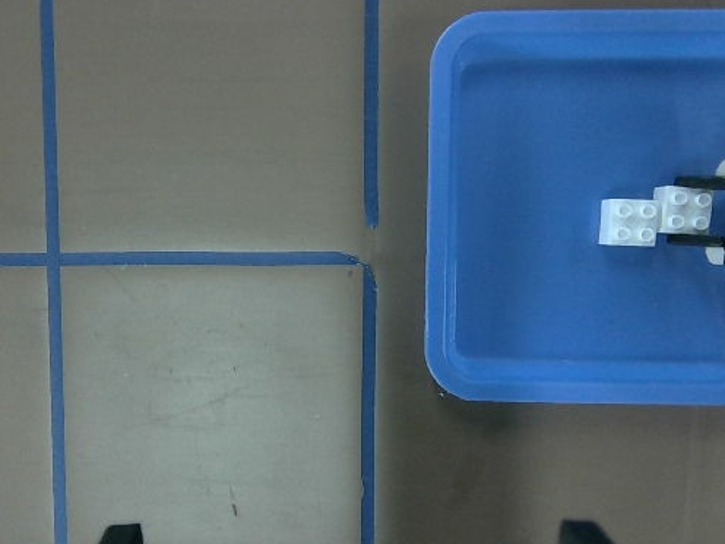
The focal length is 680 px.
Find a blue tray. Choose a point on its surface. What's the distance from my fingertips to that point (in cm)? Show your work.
Where the fingertips would meet: pixel (354, 529), depth ≈ 16.0 cm
Blue tray: pixel (566, 108), depth ≈ 48.7 cm
Forward = object depth - fingertip depth = 48.7 - 16.0 = 32.7 cm
Right of the fingertips ≈ 17.8 cm
Down from the fingertips ≈ -18.5 cm
Straight-line distance = sqrt(forward^2 + right^2 + down^2) = sqrt(32.7^2 + 17.8^2 + (-18.5)^2) = 41.6 cm
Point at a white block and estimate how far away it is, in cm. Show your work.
Location: (627, 218)
Opposite edges: (601, 221), (658, 223)
Size in the image = sqrt((658 - 601)^2 + (223 - 221)^2) = 57 px
True size ≈ 3.9 cm
Distance = focal length * true size / size in the image = 680 * 3.9 / 57 = 46.5 cm
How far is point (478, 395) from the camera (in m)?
0.479
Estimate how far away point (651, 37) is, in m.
0.457
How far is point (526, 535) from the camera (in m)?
0.516
